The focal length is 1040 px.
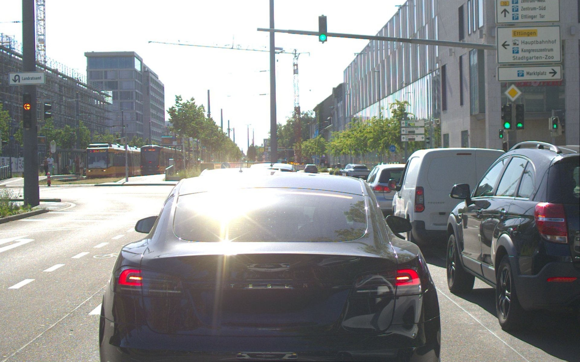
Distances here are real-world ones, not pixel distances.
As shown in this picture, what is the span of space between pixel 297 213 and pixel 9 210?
20572 millimetres

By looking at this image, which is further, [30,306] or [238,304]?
[30,306]

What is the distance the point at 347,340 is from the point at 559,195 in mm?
3963

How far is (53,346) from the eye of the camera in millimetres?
8731

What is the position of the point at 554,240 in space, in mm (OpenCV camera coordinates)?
(2185, 516, 8500)

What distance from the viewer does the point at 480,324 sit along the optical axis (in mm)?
9763

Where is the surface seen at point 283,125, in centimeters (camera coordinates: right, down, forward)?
(-28, -338, 6849)

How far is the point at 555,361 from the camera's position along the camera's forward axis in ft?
26.3

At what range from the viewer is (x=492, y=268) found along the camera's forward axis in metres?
10.3

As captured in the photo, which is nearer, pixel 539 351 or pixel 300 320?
pixel 300 320

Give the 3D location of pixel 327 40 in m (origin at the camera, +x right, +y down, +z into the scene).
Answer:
(1.25, -4.29, 32.72)

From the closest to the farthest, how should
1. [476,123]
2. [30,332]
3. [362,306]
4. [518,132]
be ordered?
[362,306] < [30,332] < [518,132] < [476,123]

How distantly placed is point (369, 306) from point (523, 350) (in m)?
3.64

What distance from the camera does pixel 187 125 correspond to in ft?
242

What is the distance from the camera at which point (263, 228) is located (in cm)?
831

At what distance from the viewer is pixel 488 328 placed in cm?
958

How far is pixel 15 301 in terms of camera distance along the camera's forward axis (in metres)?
11.3

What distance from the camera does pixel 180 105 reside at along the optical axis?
73900 mm

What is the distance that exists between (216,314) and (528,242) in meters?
4.25

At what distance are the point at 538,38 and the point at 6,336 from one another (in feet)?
87.3

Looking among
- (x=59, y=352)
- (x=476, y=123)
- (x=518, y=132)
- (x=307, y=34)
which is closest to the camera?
(x=59, y=352)

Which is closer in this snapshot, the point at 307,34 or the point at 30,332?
the point at 30,332

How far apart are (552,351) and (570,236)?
1.00 m
